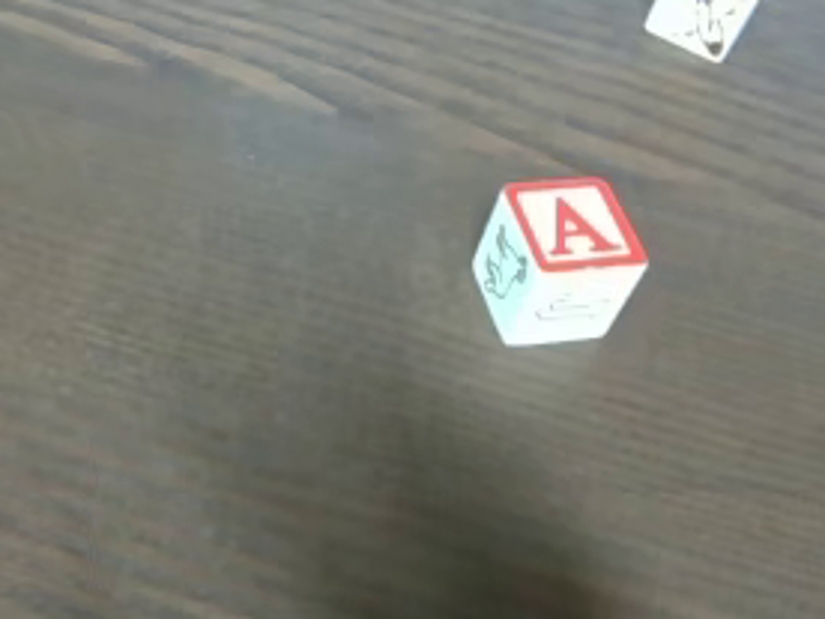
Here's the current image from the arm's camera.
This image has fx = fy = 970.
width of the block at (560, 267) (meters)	0.042
